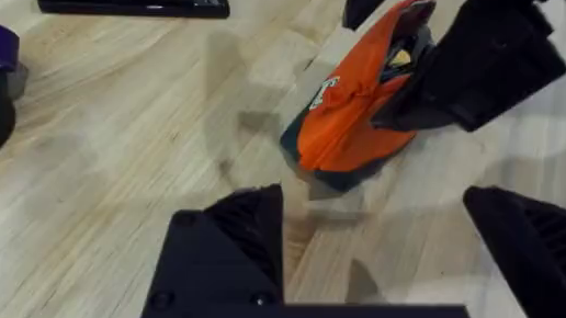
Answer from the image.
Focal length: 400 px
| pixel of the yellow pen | not in the image |
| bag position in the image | (359, 94) |
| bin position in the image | no bin in this image |
